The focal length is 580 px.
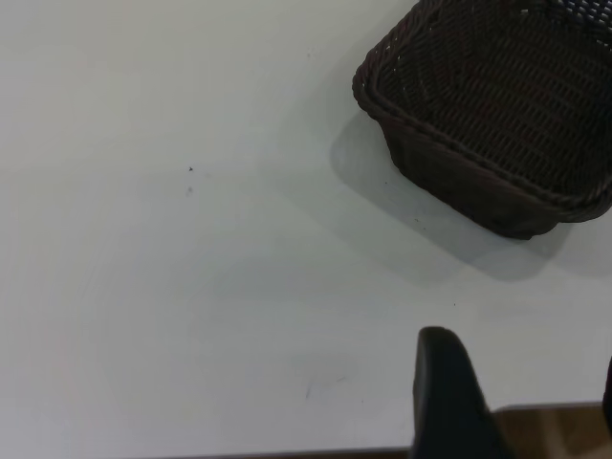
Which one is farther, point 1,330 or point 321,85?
point 321,85

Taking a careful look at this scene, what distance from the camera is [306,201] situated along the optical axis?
0.487 metres

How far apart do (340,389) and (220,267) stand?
0.431ft

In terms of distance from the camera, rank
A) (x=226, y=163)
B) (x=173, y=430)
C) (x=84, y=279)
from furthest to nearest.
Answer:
(x=226, y=163), (x=84, y=279), (x=173, y=430)

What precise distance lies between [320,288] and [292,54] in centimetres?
24.0

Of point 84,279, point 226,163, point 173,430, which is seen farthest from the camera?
point 226,163

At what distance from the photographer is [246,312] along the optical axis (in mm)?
440

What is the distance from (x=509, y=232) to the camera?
46.5cm

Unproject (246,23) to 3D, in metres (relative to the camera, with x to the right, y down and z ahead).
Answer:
(-0.064, -0.207, 0.572)

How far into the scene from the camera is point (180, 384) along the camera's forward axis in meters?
0.414

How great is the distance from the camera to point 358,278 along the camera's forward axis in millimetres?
456

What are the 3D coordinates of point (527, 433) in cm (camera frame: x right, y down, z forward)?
(14.6, 13.5, 40.4)

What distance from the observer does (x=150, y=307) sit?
17.33 inches

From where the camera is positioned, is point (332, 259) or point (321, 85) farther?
point (321, 85)

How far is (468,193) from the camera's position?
0.447 meters

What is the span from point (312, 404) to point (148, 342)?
12.7 centimetres

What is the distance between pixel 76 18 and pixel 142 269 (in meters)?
0.279

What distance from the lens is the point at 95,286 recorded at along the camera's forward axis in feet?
1.466

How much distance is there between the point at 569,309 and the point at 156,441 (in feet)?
1.035

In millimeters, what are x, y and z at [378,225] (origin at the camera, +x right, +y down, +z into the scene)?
(54, -9, 478)

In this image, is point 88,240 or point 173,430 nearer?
point 173,430

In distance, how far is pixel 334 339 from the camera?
0.432m

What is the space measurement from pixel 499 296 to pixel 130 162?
0.321 metres
